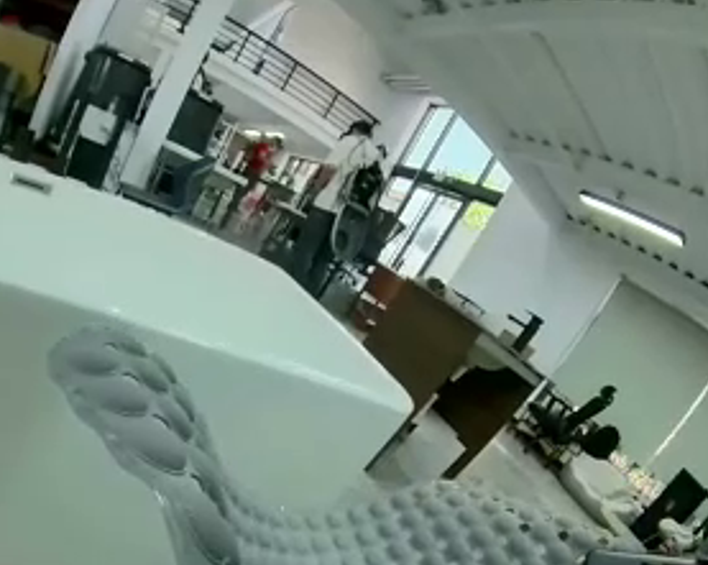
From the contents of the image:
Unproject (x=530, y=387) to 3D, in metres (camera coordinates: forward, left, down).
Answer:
(1.923, -0.906, 0.485)

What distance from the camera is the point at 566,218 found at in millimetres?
5556

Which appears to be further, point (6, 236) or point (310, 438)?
point (310, 438)

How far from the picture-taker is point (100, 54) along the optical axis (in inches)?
98.29

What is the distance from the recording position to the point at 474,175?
21.330 feet

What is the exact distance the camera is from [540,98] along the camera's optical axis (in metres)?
3.596

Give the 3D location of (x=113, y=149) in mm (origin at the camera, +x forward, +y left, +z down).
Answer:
(2214, 1490, -957)

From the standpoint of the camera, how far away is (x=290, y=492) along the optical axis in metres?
0.543

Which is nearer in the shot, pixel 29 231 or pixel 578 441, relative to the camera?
pixel 29 231

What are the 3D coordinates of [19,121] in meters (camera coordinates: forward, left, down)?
(2.272, 2.444, -1.451)

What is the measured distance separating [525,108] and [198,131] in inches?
122.78

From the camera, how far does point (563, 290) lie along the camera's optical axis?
5.218 meters

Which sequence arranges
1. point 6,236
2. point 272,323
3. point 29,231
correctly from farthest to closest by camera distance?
point 272,323, point 29,231, point 6,236

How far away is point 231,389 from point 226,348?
2.09 inches

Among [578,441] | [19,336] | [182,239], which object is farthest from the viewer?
[578,441]

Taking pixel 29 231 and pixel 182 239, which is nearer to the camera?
pixel 29 231

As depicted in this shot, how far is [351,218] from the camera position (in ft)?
10.972

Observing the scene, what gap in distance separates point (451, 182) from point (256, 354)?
21.949ft

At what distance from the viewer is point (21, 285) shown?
0.829 ft

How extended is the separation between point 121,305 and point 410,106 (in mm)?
7945

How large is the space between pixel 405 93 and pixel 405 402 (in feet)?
25.910

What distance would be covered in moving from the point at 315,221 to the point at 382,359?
187.5 centimetres

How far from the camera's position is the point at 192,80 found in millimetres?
2758
